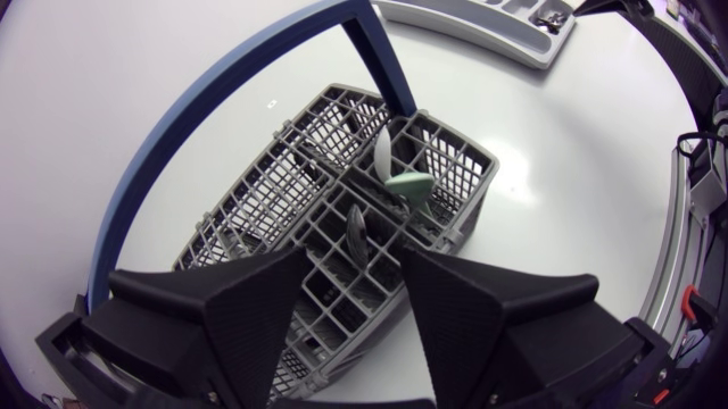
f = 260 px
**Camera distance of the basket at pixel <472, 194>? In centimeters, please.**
About 12.2 centimetres.

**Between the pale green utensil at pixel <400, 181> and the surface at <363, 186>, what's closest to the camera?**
Pretty sure it's the pale green utensil at pixel <400, 181>.

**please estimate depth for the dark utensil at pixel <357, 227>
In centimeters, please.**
11.2 centimetres or so.

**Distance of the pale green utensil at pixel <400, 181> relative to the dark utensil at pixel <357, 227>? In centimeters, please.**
My estimate is 2.8 centimetres.

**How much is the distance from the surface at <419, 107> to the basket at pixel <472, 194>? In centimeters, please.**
Straight line: 22.2 centimetres.

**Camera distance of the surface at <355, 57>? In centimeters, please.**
I'd say 41.6 centimetres.

